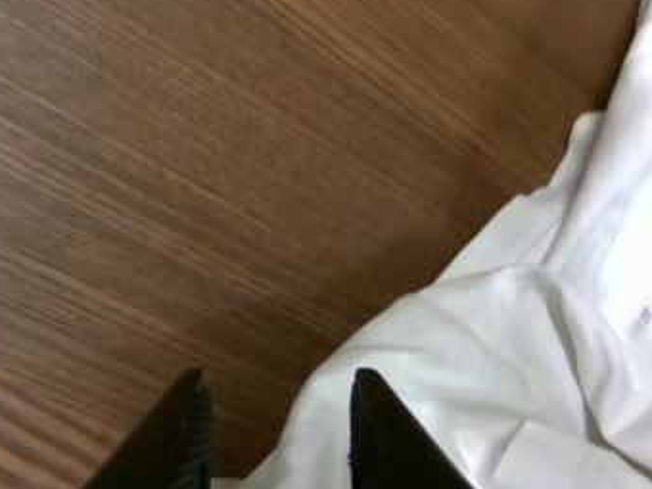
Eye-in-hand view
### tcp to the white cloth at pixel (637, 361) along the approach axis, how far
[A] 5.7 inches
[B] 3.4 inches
B

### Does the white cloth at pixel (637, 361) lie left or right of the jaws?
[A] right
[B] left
A

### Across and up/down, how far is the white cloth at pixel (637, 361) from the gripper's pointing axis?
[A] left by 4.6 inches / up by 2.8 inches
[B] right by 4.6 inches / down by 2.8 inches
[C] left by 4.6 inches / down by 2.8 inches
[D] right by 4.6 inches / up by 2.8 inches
B

